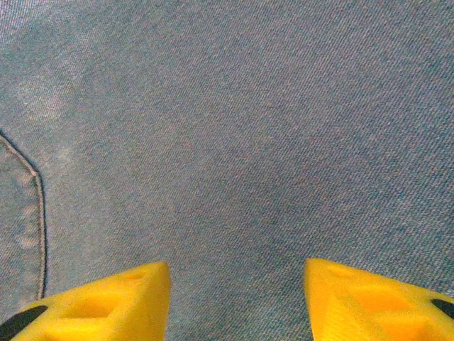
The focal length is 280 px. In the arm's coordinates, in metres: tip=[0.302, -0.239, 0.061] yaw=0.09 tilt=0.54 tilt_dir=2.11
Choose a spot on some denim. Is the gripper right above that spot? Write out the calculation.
Denim: at (234, 142)
Going straight down, the gripper lands at: (256, 246)
Gap right in the picture ≈ -0.010 m
Gap up in the picture ≈ 0.050 m
Picture right, in the arm's axes = (cos(yaw), sin(yaw)) = (cos(0.09), sin(0.09)) = (0.996, 0.090)
Picture up, in the arm's axes = (-sin(yaw), cos(yaw)) = (-0.090, 0.996)
Move = gap right × picture right + gap up × picture up = -0.010 × (0.996, 0.090) + 0.050 × (-0.090, 0.996) = (-0.014, 0.049) m
New position = tip + move = (0.302, -0.239) + (-0.014, 0.049) = (0.288, -0.190) m
Length of the move = √((-0.014)² + 0.049²) = 0.051 m
Lined up (within 0.02 m)? 0.051 ≥ 0.02, so no
